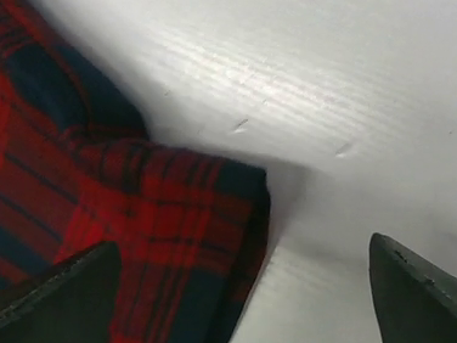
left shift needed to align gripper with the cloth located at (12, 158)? Yes
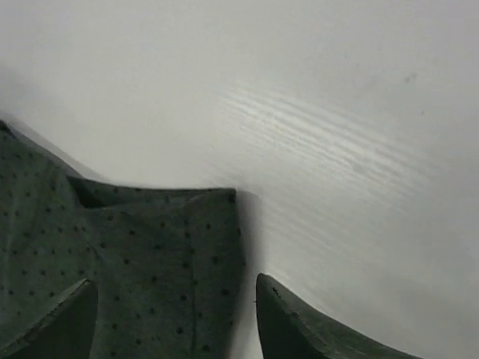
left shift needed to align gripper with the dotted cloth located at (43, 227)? Yes
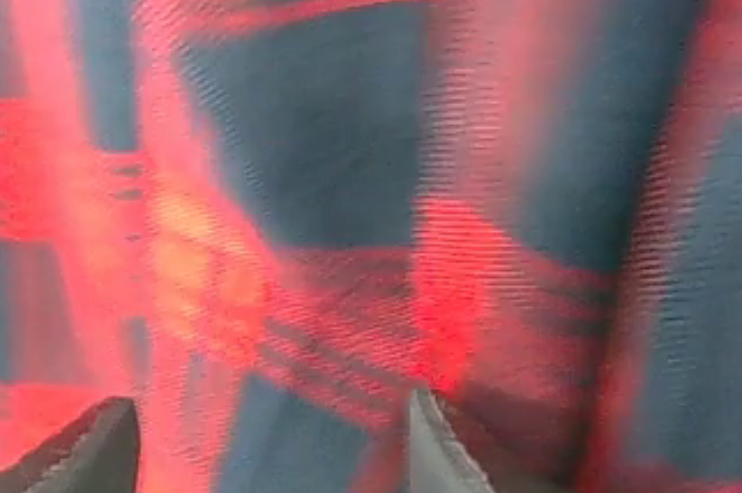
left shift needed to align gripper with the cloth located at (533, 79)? No
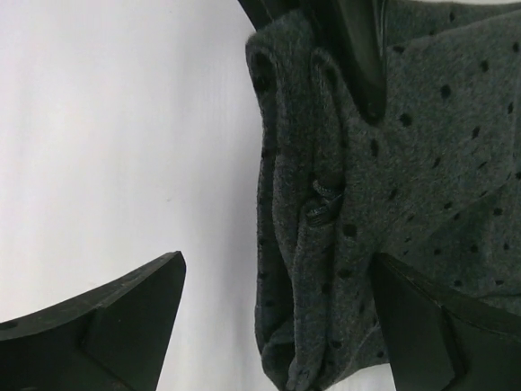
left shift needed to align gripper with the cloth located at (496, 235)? No
